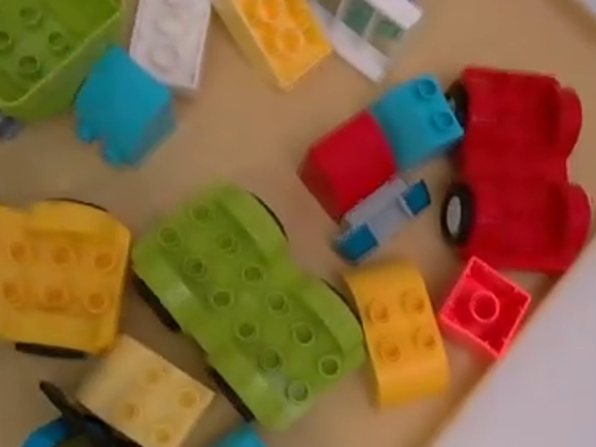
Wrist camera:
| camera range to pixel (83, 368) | 25.4 centimeters |
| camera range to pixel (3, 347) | 25.2 centimeters |
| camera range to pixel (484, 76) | 29.3 centimeters |
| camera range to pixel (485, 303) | 26.8 centimeters |
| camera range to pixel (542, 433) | 27.5 centimeters |
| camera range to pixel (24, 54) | 26.5 centimeters |
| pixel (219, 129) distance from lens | 29.2 centimeters |
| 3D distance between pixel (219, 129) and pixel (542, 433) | 20.5 centimeters |
